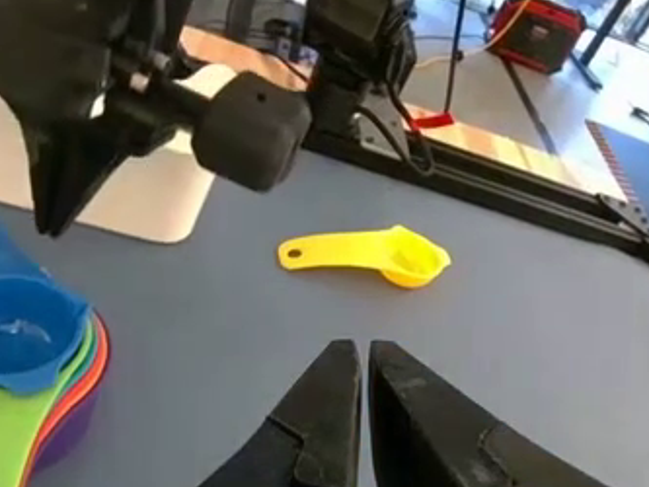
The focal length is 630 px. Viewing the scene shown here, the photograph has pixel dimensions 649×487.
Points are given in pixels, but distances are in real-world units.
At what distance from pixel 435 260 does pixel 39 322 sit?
299 mm

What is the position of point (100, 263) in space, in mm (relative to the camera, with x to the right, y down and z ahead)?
(-141, 13, 399)

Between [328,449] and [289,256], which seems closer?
[328,449]

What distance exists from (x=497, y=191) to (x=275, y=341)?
0.340m

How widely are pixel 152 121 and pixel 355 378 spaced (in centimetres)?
21.3

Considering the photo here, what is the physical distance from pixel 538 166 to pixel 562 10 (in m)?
3.737

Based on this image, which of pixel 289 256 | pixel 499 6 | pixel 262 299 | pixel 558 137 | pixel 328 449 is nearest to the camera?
pixel 328 449

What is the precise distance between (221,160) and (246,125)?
1.8 centimetres

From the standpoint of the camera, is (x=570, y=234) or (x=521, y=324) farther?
(x=570, y=234)

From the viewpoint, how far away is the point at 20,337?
277 millimetres

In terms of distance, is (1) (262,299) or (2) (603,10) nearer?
(1) (262,299)

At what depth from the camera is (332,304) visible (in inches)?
17.55

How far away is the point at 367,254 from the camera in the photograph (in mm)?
476

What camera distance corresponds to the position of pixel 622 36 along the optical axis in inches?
173.04

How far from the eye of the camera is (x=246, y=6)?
2563 millimetres

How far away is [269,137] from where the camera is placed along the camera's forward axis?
25.2 centimetres

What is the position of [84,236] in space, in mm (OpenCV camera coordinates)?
(-156, -4, 412)

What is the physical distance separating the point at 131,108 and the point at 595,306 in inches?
17.71

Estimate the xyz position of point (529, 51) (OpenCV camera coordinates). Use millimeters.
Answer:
(1309, -1228, 4149)

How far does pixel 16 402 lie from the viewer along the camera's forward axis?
237mm

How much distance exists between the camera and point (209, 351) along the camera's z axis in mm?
374

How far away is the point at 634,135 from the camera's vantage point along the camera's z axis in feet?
12.805

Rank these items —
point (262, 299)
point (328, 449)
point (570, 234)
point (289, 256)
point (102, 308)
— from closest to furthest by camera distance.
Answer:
point (328, 449) < point (102, 308) < point (262, 299) < point (289, 256) < point (570, 234)
